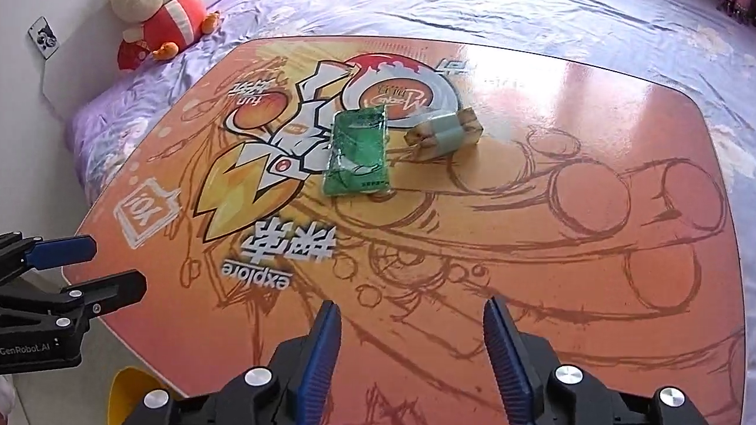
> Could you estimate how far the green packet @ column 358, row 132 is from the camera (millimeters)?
Approximately 265 mm.
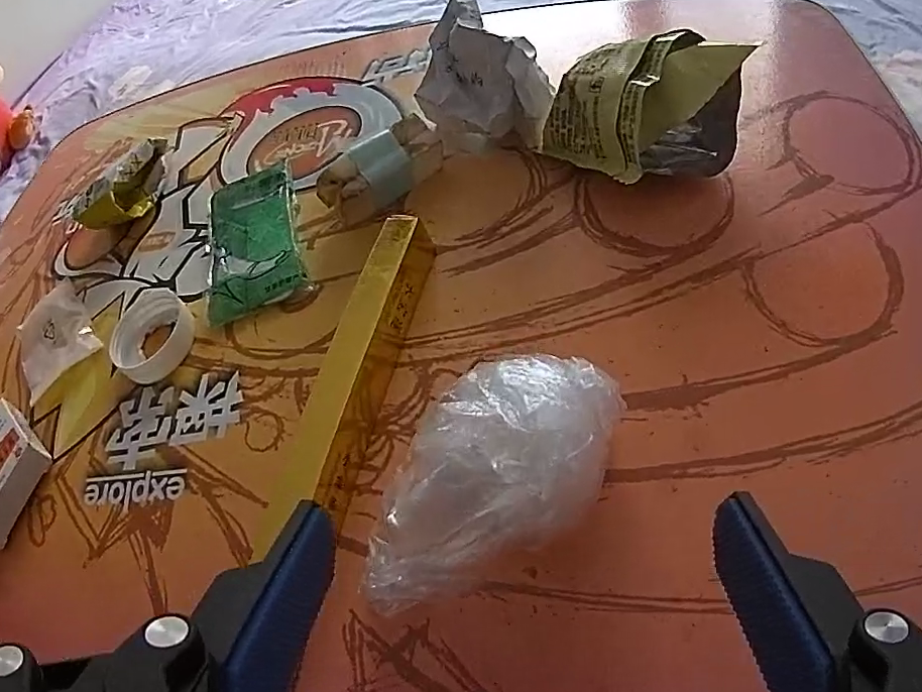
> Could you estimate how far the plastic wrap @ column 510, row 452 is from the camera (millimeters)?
Approximately 132 mm.
